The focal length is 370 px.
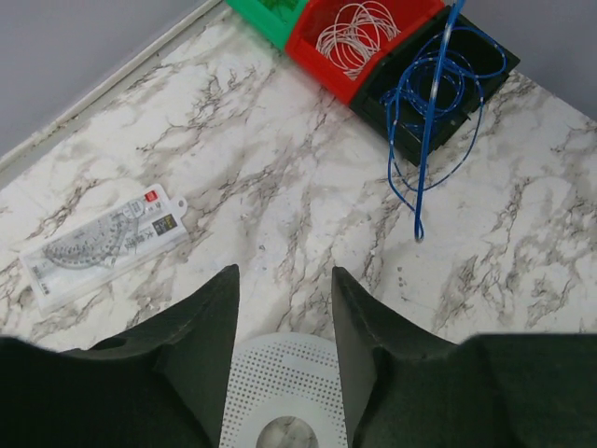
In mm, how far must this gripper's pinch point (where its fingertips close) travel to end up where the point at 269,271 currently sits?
283

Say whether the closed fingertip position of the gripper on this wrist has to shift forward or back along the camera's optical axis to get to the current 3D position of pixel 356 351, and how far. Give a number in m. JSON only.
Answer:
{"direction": "back", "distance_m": 0.072}

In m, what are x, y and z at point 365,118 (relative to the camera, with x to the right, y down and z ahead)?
(0.082, -0.142, 0.471)

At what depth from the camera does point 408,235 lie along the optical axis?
455mm

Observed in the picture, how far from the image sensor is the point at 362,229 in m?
0.454

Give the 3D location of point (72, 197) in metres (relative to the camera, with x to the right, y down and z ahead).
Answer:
(-0.278, -0.038, 0.440)

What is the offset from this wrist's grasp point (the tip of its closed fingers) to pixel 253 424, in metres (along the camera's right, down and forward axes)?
(-0.036, 0.152, 0.169)

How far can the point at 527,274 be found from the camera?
45.1 cm

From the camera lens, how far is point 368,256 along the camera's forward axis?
0.443 metres

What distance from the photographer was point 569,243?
0.468 meters

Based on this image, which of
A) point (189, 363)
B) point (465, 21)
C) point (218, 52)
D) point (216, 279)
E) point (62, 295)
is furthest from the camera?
point (218, 52)

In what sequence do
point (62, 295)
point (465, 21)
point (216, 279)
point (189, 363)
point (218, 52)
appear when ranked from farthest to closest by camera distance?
point (218, 52)
point (465, 21)
point (62, 295)
point (216, 279)
point (189, 363)

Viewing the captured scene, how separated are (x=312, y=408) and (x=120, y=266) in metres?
0.263

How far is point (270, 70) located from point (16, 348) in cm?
53.8

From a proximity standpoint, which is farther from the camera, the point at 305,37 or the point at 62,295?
the point at 305,37

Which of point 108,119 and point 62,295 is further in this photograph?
point 108,119

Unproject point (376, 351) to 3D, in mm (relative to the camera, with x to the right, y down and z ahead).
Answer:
(14, 22, 66)

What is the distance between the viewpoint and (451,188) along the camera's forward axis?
48.1 cm

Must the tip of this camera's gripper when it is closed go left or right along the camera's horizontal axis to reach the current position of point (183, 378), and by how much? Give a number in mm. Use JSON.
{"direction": "left", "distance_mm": 17}

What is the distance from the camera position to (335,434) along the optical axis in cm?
32.1

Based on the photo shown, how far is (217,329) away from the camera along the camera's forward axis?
0.103 metres

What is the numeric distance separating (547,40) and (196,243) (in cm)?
57.2

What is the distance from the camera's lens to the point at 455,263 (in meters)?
0.448

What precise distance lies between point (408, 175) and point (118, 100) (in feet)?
1.314

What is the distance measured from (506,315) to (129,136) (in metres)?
0.519

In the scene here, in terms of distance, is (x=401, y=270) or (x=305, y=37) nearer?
(x=401, y=270)

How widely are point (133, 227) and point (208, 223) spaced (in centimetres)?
8.6
